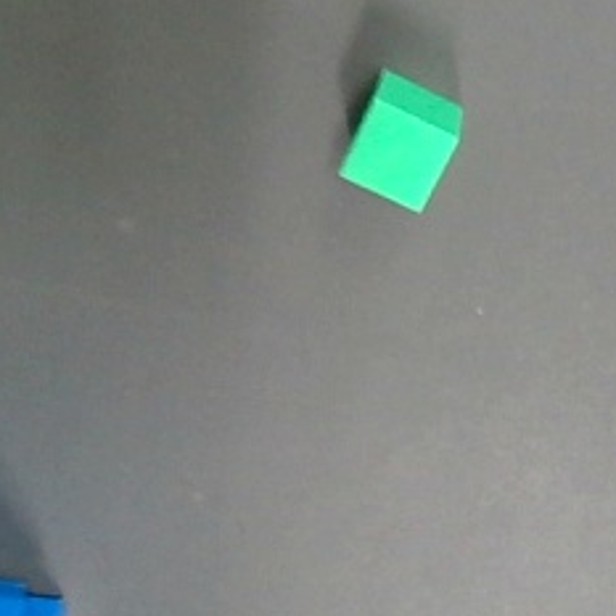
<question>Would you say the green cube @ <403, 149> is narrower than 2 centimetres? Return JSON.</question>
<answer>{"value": false}</answer>
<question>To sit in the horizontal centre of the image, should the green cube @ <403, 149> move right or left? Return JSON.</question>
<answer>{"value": "left"}</answer>
